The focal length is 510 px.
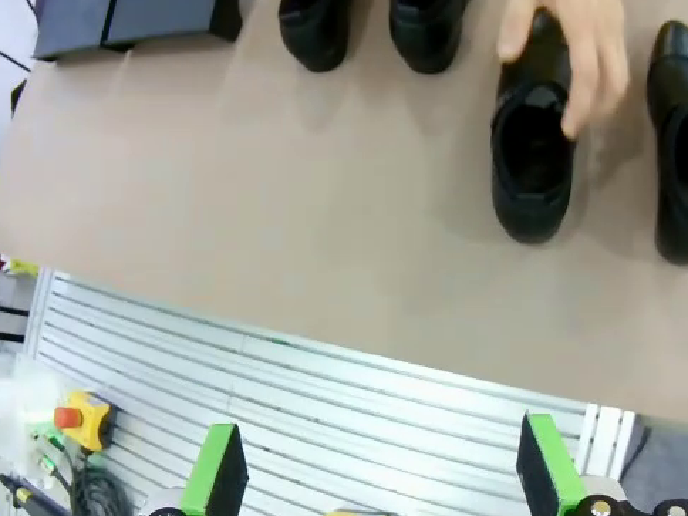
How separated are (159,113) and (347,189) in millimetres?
332

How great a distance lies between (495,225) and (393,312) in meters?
0.14

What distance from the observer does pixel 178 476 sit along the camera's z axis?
2.381 feet

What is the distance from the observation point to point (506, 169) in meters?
0.42

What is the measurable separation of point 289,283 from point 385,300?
112 mm

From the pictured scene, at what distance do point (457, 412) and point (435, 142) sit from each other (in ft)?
1.06

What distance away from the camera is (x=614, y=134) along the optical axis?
1.560 ft

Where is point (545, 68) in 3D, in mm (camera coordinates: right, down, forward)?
(181, -175, 427)

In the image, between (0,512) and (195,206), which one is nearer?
(195,206)

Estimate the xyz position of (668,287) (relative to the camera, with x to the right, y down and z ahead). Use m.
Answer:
(0.311, 0.026, 0.427)

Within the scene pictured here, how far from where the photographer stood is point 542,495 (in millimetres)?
117

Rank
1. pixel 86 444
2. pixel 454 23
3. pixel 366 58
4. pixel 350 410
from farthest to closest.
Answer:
1. pixel 86 444
2. pixel 350 410
3. pixel 366 58
4. pixel 454 23

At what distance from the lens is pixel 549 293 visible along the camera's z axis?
0.47 meters

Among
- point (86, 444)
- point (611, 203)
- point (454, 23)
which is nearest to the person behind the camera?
point (611, 203)

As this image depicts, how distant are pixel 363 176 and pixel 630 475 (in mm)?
1157

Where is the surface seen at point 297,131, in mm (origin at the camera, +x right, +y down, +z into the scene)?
(-56, -152, 607)

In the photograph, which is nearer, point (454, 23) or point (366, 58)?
point (454, 23)

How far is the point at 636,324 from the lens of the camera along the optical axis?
0.43 m

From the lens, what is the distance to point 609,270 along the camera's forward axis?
0.45 metres

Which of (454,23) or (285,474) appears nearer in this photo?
(454,23)

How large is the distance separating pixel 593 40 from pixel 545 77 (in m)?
0.07

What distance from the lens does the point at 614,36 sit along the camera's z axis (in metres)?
0.36

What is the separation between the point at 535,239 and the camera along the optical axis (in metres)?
0.46
